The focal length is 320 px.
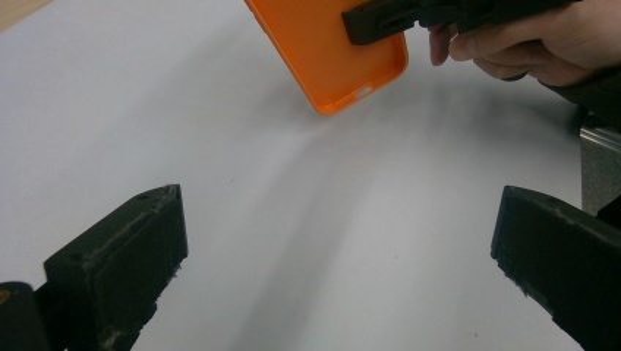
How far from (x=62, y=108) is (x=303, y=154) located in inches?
7.44

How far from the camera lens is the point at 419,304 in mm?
205

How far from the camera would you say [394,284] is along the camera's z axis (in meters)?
0.21

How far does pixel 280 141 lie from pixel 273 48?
0.11 metres

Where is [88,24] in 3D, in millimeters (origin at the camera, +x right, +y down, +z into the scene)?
(-205, -140, 291)

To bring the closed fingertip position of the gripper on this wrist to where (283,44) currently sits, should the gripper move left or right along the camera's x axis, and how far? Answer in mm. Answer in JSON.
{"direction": "left", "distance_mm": 26}

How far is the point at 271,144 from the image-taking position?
25.1 centimetres

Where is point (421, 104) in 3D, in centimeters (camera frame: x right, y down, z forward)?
(10.3, -6.6, 29.5)

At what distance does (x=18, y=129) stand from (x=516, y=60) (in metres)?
0.35

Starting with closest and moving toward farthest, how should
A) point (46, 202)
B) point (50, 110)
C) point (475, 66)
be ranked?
point (46, 202), point (50, 110), point (475, 66)

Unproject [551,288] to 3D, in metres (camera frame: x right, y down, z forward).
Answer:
(0.056, 0.026, 0.073)

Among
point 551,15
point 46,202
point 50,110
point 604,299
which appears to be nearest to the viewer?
point 604,299

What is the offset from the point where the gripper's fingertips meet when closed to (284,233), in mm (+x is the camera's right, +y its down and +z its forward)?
(-27, 32, 103)

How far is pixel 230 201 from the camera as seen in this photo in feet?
0.73

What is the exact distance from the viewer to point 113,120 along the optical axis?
0.797 feet

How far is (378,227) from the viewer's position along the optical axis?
22.8cm

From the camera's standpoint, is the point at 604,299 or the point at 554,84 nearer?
the point at 604,299

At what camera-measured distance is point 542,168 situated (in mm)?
276

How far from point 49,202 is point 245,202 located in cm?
12.6

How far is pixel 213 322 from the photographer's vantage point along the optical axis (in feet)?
0.60

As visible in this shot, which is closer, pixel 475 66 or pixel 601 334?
pixel 601 334

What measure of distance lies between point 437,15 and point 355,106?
0.12 m

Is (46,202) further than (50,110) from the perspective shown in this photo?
No

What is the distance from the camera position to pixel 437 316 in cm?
20.3

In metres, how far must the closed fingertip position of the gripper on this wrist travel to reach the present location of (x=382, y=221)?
0.13

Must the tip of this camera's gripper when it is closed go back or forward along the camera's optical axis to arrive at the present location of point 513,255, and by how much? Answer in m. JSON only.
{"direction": "back", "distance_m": 0.031}

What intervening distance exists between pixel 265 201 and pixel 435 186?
0.440 feet
